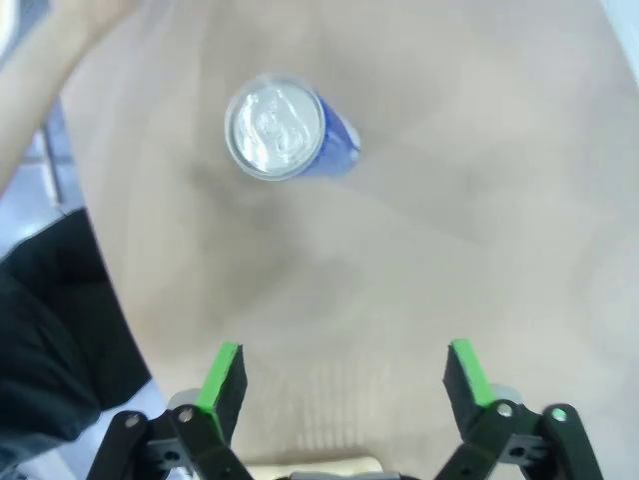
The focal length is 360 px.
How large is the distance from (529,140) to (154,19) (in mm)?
390

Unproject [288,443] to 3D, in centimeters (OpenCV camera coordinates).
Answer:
(-3.4, 22.0, 36.3)

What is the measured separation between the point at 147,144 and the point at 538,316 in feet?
1.35

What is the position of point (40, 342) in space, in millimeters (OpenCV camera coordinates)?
(-448, 155, 446)

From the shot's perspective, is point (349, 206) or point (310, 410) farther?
point (310, 410)

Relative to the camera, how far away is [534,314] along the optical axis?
0.28 meters

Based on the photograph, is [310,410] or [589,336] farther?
[310,410]

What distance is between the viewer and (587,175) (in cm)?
24.3

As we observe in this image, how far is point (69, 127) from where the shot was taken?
0.36 m

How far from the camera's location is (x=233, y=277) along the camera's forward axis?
0.34m

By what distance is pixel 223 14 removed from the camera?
29.3 cm

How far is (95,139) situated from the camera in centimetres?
35.3

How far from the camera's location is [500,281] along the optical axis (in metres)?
0.28

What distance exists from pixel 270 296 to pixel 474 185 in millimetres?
205

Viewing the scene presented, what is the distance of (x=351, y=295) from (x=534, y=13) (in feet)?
0.99

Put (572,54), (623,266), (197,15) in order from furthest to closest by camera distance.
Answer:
(197,15)
(623,266)
(572,54)

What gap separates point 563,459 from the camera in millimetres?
64

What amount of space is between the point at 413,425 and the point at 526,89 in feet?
1.07

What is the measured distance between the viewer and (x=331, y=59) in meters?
0.28

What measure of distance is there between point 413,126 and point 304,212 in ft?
0.38

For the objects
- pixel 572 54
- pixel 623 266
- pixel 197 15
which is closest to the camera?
pixel 572 54

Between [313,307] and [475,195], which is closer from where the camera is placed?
[475,195]

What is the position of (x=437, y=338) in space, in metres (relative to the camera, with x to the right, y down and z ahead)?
(0.105, 0.081, 0.301)
